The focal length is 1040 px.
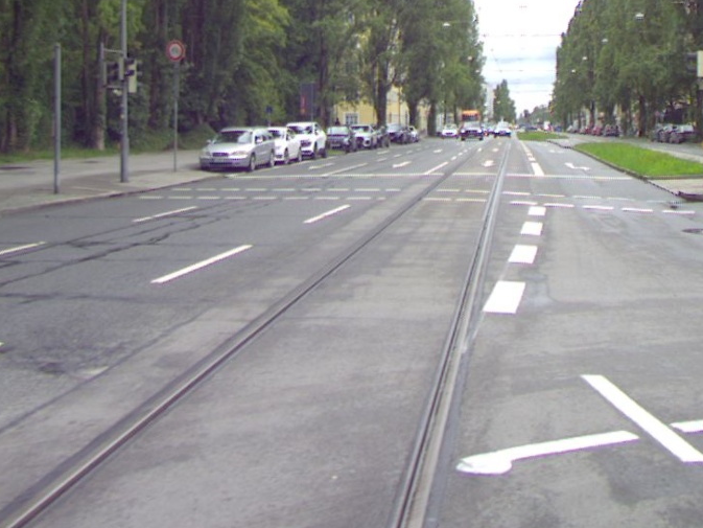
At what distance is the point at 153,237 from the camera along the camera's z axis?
13.4m

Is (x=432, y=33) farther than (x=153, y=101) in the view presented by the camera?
Yes

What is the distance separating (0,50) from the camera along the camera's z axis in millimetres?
39533

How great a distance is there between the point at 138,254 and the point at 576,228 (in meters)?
6.14

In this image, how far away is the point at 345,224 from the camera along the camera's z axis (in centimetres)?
1480

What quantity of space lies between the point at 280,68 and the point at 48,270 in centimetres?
6490

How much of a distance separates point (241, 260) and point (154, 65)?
128 feet

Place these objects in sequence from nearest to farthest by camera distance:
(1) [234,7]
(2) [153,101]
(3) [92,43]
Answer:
(3) [92,43], (2) [153,101], (1) [234,7]

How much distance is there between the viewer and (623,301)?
8692 millimetres

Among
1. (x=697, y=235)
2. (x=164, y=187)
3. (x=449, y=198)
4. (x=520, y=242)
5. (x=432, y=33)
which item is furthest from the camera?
(x=432, y=33)

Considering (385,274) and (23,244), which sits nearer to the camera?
(385,274)

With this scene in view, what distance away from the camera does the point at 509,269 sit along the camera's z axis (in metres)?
10.3

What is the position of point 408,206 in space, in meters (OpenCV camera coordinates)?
(0.96, -0.95, 17.71)

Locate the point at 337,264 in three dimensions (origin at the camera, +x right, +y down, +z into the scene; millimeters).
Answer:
(-144, -6, 10548)

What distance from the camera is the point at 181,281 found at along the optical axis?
968 cm

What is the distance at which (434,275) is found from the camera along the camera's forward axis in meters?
9.86

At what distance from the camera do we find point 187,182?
27.3m

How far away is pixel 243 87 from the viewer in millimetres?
64246

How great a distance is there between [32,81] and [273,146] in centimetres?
1016

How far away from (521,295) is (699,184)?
14397 millimetres

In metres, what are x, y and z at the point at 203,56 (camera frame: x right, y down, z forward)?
(-7.93, -10.58, 54.16)

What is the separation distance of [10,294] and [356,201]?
1053cm

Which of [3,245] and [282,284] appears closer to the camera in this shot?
[282,284]
